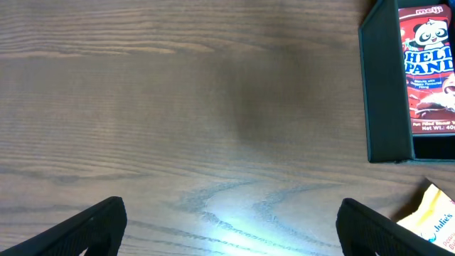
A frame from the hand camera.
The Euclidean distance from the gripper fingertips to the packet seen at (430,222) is 0.275 m.
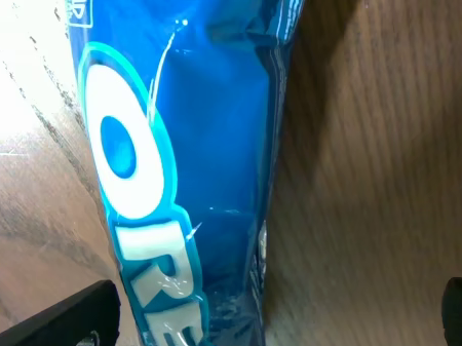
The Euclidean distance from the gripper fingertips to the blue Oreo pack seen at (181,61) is 0.070 m.
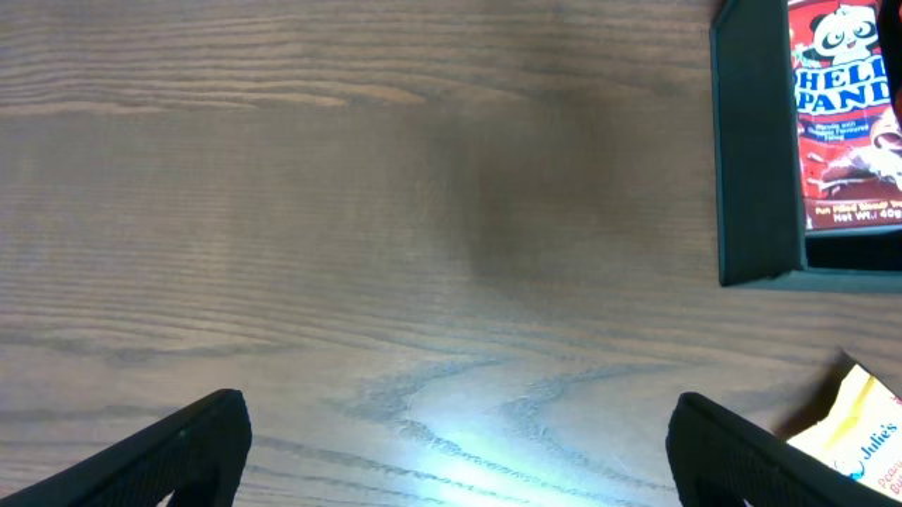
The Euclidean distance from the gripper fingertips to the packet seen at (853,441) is 0.275 m.
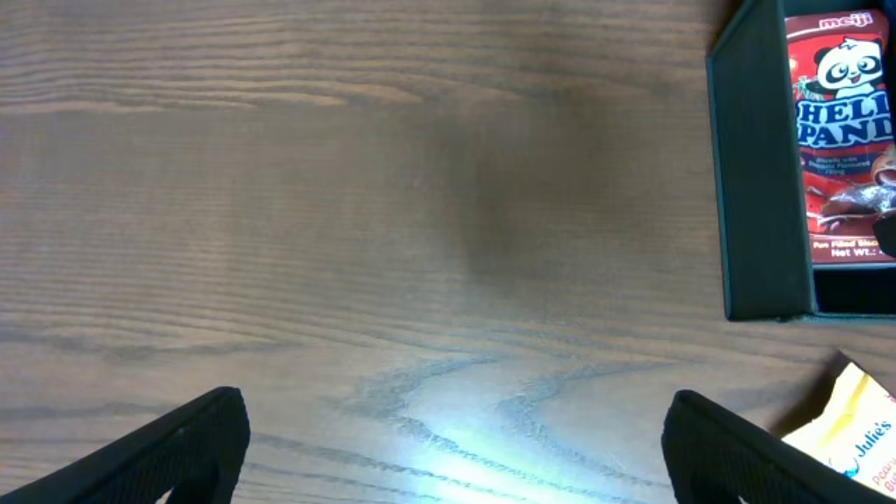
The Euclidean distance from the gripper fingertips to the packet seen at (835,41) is 0.293 m.
